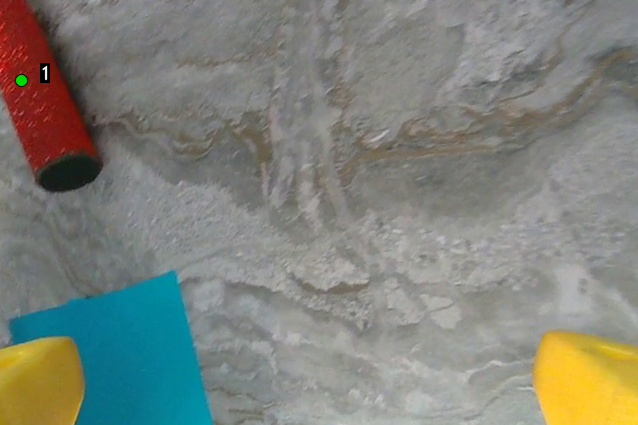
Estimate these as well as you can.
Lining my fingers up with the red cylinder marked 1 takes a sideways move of one hundred eighty-three millimetres left.
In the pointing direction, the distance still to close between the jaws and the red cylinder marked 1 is two hundred thirty-five millimetres.
